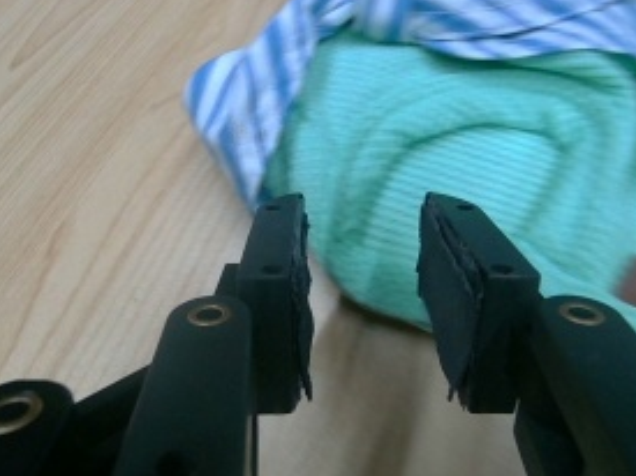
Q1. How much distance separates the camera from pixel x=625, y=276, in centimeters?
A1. 10.6

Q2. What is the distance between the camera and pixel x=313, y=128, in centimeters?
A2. 12.3

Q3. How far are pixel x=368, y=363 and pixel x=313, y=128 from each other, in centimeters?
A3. 5.8

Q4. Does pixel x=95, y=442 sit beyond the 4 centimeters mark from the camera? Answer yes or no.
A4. yes

